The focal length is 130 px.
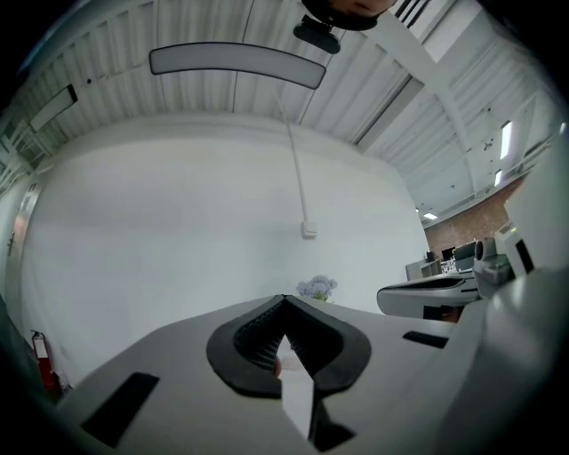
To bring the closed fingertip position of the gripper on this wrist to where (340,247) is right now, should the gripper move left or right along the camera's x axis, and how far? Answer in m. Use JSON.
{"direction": "right", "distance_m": 0.350}

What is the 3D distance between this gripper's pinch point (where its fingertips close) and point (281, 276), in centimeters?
56.2

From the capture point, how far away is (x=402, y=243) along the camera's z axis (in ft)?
3.44

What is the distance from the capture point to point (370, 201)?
3.598 ft

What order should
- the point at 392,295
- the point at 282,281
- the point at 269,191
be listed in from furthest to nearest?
the point at 269,191 > the point at 282,281 > the point at 392,295

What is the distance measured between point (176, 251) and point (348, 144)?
6.473 feet

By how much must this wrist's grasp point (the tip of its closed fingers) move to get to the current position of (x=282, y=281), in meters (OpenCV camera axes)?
(-0.017, 0.204, 0.523)

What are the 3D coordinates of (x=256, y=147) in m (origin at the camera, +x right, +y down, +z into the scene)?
(-0.208, -0.612, 0.917)

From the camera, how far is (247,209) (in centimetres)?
71.8

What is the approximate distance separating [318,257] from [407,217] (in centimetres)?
141.7

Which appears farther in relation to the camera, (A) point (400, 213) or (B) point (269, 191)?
(A) point (400, 213)

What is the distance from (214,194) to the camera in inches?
27.22

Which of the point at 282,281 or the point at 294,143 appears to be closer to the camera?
the point at 282,281

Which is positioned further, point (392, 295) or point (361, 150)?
point (361, 150)

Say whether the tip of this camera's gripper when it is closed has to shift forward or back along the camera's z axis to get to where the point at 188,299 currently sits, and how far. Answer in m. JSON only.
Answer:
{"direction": "forward", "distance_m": 0.369}

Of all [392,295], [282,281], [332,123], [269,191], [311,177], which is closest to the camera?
[392,295]

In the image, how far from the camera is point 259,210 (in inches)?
28.99

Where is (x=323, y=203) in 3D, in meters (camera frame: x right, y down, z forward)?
(0.269, -0.178, 0.897)

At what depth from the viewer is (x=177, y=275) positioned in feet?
1.63

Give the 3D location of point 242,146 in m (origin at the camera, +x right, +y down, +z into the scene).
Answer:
(-0.310, -0.616, 0.886)

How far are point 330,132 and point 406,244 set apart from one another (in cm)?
149.2

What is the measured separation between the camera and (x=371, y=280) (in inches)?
31.08

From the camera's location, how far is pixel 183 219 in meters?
0.59

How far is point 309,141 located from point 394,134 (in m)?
1.21

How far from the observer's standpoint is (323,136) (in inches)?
50.77

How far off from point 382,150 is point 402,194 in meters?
0.67

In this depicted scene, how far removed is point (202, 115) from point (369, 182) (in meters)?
1.78
